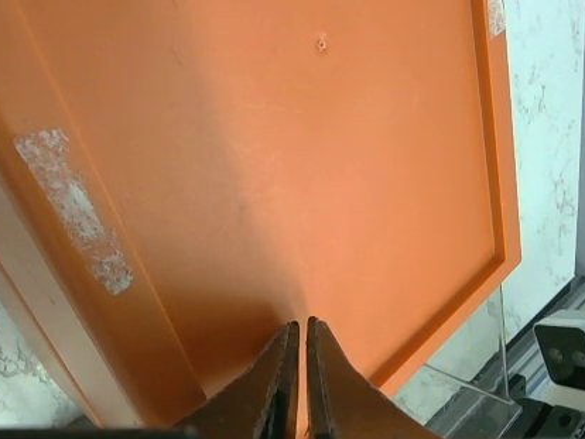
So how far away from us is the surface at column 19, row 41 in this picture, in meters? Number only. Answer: 0.091
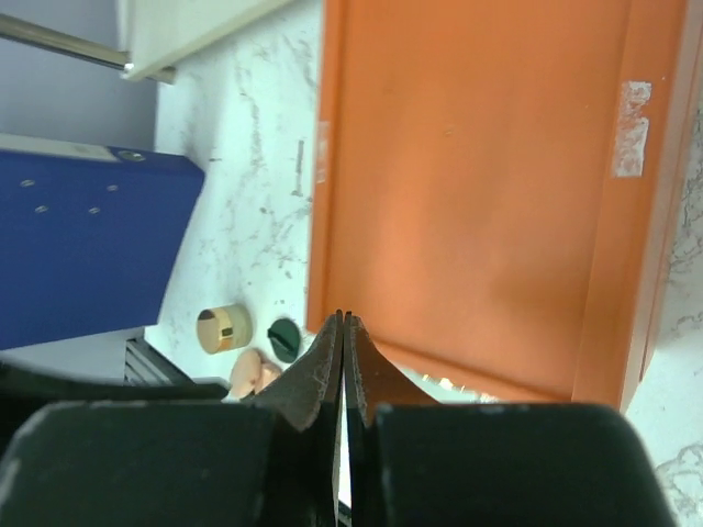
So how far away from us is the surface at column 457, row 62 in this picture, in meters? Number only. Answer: 0.187
